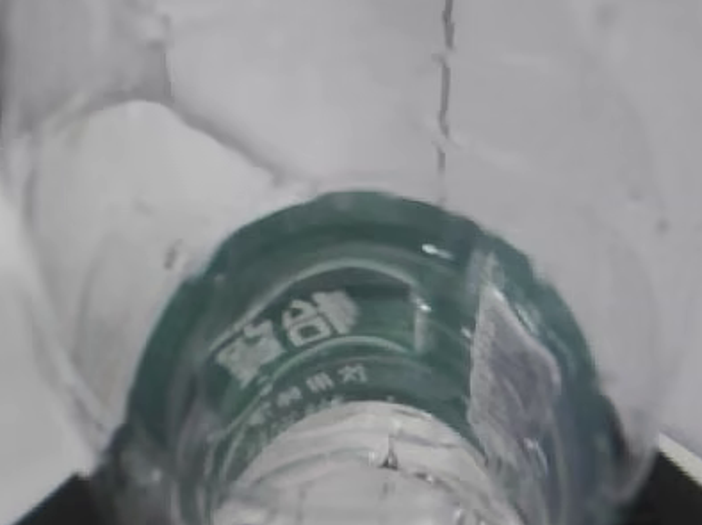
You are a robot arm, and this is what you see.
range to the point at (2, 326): 58.0 centimeters
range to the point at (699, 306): 40.8 centimeters
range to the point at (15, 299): 60.2 centimeters
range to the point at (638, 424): 43.8 centimeters
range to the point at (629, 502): 8.5 centimeters
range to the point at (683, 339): 42.0 centimeters
